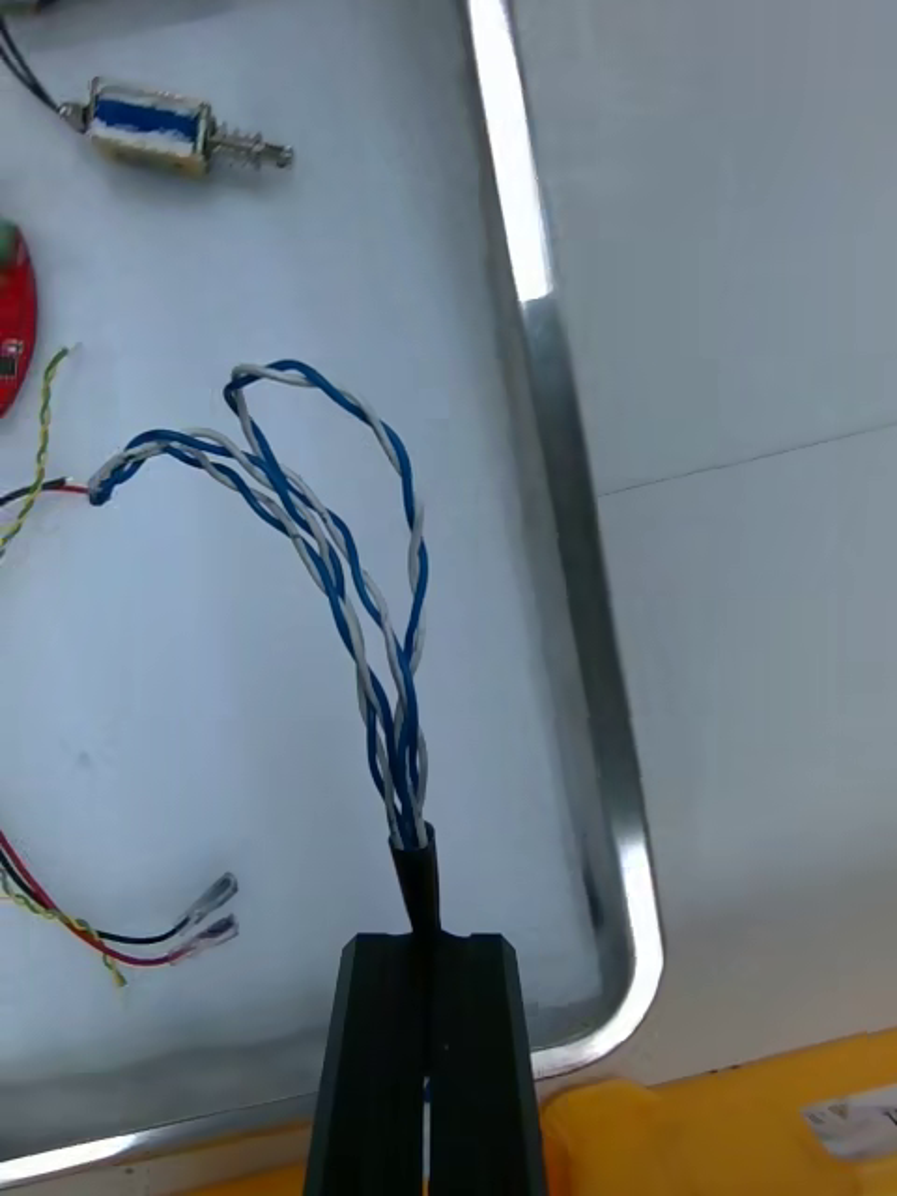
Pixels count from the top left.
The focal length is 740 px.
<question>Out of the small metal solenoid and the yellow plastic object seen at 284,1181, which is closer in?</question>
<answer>The small metal solenoid is the nearer one.</answer>
